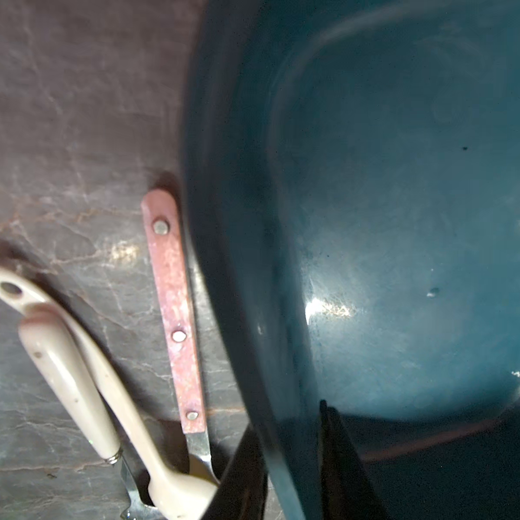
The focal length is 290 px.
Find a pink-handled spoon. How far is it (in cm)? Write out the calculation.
Pixel: (173, 306)
Edges: (163, 328), (194, 323)
Span in pixels = √((194 - 163)² + (328 - 323)²) = 31 px
Real span ≈ 1.3 cm
Depth = focal length × real span / span in pixels = 290 × 1.3 / 31 = 12.2 cm
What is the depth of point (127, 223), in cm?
11.1
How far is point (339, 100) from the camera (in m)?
0.098
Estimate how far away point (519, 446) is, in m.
0.170
